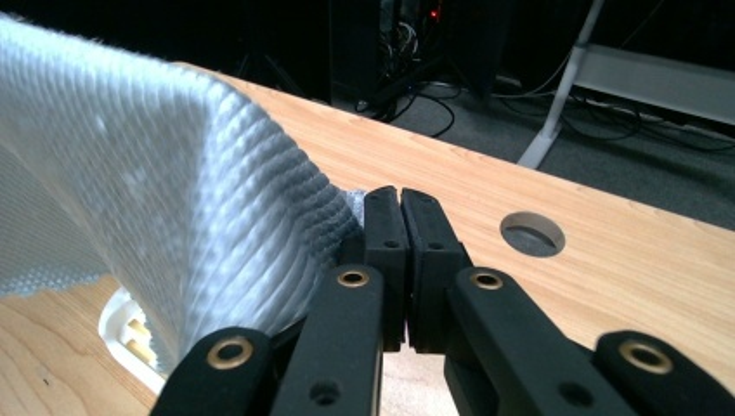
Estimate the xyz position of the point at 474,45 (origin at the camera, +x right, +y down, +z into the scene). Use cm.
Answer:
(43.1, -65.0, 150.9)

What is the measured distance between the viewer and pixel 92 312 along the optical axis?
9.89 inches

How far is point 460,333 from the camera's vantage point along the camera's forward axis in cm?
7.2

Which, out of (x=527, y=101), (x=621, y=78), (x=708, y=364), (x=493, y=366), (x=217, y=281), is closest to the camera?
(x=493, y=366)

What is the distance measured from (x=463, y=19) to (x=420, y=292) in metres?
1.777

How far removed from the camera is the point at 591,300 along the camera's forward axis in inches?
9.95

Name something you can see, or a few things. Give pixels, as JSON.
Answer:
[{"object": "hanging cloth", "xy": [148, 182]}]

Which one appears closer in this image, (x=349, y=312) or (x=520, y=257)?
(x=349, y=312)

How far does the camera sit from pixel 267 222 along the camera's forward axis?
81mm

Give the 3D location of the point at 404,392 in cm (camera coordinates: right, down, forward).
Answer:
(2.1, 10.4, 21.1)

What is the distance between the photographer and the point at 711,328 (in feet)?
0.778

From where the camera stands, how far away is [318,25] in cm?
139.5

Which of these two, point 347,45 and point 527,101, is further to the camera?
point 527,101

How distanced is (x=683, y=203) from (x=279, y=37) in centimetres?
152.9

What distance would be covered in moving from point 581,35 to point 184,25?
1.300m

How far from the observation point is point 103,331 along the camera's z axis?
21.6cm

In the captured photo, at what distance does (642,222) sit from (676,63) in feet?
3.951

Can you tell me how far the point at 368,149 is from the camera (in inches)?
15.17
